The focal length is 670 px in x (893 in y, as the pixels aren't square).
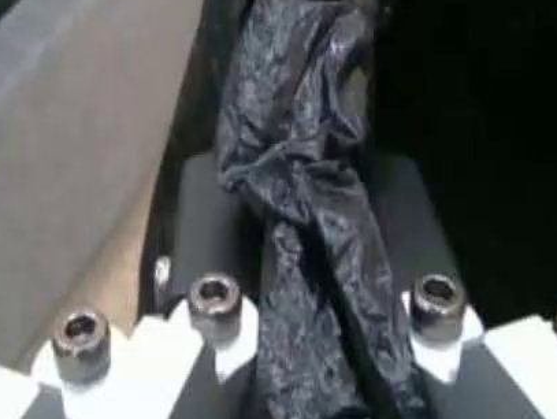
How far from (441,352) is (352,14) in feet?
0.145

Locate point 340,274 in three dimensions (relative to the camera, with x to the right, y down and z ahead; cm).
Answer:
(0.9, 0.7, 9.8)

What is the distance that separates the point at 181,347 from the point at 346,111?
0.131 ft

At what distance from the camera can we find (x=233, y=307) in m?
0.097

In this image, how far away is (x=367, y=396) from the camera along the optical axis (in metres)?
0.096

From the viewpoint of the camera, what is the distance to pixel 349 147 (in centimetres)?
10.7

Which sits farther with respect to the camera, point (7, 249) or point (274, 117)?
point (7, 249)

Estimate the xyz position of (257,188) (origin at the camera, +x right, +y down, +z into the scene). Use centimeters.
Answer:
(-0.3, -0.3, 10.5)

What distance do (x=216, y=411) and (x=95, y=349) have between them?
1.8 cm

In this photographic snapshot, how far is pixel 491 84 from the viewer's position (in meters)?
0.202

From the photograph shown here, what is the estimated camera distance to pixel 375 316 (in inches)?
3.79

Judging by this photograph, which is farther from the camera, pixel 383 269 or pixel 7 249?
pixel 7 249

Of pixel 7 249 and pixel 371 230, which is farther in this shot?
pixel 7 249

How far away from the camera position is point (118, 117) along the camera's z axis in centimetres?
55.8

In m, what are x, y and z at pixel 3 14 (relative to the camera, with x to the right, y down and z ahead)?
(-0.186, -0.099, 0.434)

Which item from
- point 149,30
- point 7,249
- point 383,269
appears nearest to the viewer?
point 383,269

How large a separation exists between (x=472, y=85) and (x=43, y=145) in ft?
1.144

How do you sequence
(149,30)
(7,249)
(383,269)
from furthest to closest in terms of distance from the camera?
(149,30), (7,249), (383,269)

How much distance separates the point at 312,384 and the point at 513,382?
26 millimetres

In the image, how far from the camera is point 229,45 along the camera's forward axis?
128mm

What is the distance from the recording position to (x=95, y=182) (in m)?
0.543

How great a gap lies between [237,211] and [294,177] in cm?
1.2

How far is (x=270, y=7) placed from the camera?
0.370 ft
